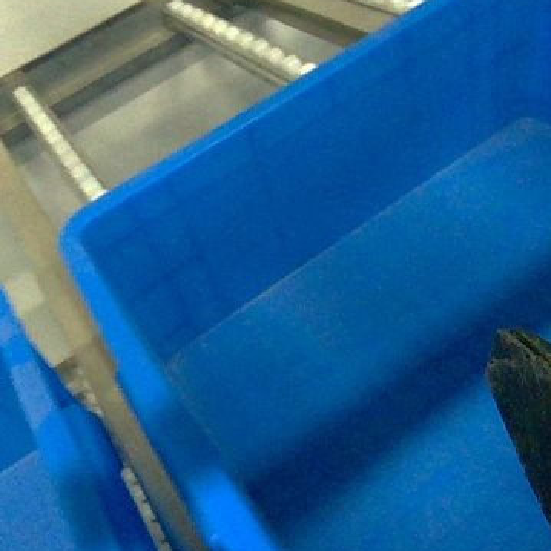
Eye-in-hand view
what's the forward distance to the blue box at pixel (303, 286) from the fingertips along the gripper's pointing direction
Answer in m.
0.321

lateral delta fingertips to the blue box at pixel (303, 286)
Answer in m.
right 0.087

